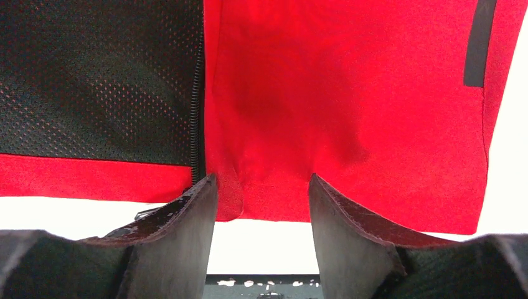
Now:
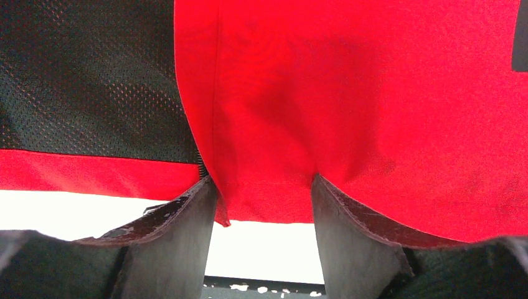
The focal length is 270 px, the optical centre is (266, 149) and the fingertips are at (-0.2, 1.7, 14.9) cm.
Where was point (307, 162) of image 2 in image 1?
[297, 164]
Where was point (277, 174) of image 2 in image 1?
[269, 174]
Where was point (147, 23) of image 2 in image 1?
[142, 24]
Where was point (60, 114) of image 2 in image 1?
[40, 114]
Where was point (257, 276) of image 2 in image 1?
[244, 272]
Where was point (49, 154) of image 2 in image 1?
[24, 156]
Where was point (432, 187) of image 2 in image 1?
[406, 185]
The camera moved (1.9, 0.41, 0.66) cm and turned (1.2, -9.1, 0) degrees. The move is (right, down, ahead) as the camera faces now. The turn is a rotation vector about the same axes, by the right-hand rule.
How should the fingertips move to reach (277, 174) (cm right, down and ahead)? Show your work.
Match in image 1: (269, 174)
Lens distortion: small
Without the rotation = (269, 174) rotated by (-1.2, 9.1, 0) degrees = (312, 180)
Shift in x = 312 − 277 = 35 px
Pixels from centre = 312 − 266 = 46 px
Depth = (focal length × move right − pixels from centre × move ahead) ÷ shift = (270 × 1.9 − 46 × 0.66) ÷ 35 = (513 − 30.36) ÷ 35 = 482.64 ÷ 35 = 13.8 cm
Right of the camera = (x − centre x) × depth ÷ focal length = (277 − 266) × 13.8 ÷ 270 = 0.6 cm
Down from the camera = (y − centre y) × depth ÷ focal length = (174 − 149) × 13.8 ÷ 270 = 1.3 cm
From the fingertips = (right, down, depth) − fingertips = (0.6, 1.3, 13.8) − (-0.2, 1.7, 14.9) = (0.8, -0.4, -1.1) cm
Would the fingertips close on that exact spot? maybe
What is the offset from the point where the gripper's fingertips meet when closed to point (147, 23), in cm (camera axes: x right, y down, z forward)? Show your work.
Match in image 1: (142, 24)
Lens distortion: small
Without the rotation = (142, 24) rotated by (-1.2, 9.1, 0) degrees = (192, 38)
Shift in x = 192 − 147 = 45 px
Pixels from centre = 192 − 266 = -74 px
Depth = (focal length × move right − pixels from centre × move ahead) ÷ shift = (270 × 1.9 − (-74) × 0.66) ÷ 45 = (513 − (-48.84)) ÷ 45 = 561.84 ÷ 45 = 12.5 cm
Right of the camera = (x − centre x) × depth ÷ focal length = (147 − 266) × 12.5 ÷ 270 = -5.5 cm
Down from the camera = (y − centre y) × depth ÷ focal length = (23 − 149) × 12.5 ÷ 270 = -5.8 cm
From the fingertips = (right, down, depth) − fingertips = (-5.5, -5.8, 12.5) − (-0.2, 1.7, 14.9) = (-5.3, -7.5, -2.4) cm
Would the fingertips close on that exact spot? no
